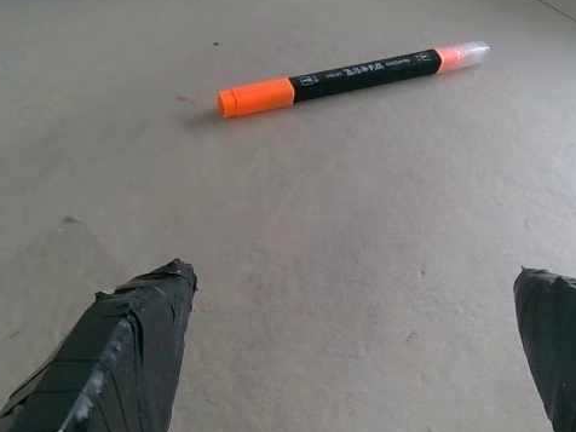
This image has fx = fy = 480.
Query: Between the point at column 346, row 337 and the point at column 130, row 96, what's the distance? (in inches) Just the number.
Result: 5.1
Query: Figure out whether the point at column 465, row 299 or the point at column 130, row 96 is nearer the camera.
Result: point at column 465, row 299
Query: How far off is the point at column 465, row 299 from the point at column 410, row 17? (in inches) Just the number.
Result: 6.5
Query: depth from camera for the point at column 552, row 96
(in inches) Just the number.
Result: 9.6
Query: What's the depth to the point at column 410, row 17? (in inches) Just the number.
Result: 10.3
